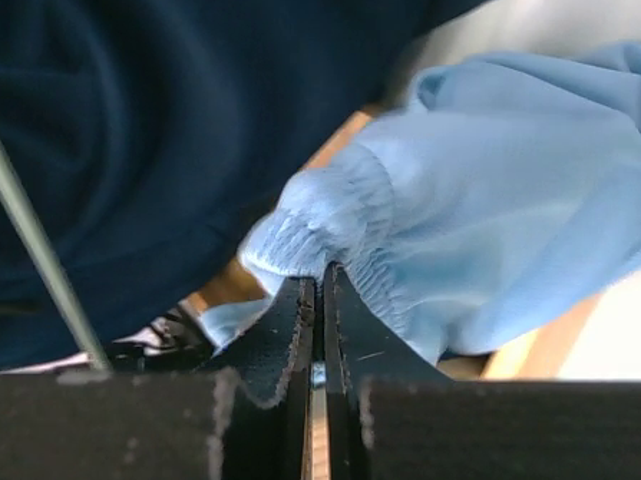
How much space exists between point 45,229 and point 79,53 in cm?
9.8

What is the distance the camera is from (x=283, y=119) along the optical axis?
310 millimetres

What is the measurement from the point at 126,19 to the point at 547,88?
18.9 centimetres

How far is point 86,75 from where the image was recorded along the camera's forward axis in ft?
0.84

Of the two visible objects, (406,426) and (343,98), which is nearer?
(406,426)

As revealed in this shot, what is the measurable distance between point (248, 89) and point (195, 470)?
267 millimetres

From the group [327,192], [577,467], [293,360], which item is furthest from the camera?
[327,192]

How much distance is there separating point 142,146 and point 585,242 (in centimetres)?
21.4

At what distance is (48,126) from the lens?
0.869 feet

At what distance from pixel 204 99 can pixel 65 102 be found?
2.55 inches

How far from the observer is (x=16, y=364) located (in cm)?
36.4

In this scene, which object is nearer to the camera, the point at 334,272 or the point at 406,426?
the point at 406,426

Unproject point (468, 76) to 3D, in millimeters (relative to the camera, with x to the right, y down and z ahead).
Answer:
(68, -75, 253)

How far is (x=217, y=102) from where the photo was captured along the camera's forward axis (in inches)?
11.05

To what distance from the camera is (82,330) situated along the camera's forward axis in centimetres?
37.6

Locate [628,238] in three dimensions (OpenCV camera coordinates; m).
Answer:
(0.125, -0.001, 0.225)

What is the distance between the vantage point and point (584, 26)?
0.962 ft

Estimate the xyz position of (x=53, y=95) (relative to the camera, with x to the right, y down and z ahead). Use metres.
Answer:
(-0.124, -0.067, 0.257)

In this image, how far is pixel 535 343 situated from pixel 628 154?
9.9cm

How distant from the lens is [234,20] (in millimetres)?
260

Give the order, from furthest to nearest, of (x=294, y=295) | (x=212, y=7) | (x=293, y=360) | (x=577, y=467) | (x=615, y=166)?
(x=212, y=7) > (x=615, y=166) > (x=294, y=295) > (x=293, y=360) > (x=577, y=467)

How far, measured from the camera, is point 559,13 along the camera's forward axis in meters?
0.30

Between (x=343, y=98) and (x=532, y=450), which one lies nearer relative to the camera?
(x=532, y=450)
